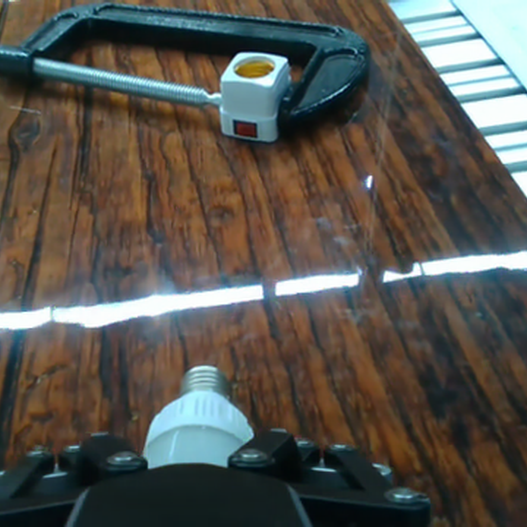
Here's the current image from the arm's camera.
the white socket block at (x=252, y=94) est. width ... 4 cm
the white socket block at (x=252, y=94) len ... 6 cm
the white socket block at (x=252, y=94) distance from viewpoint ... 45 cm
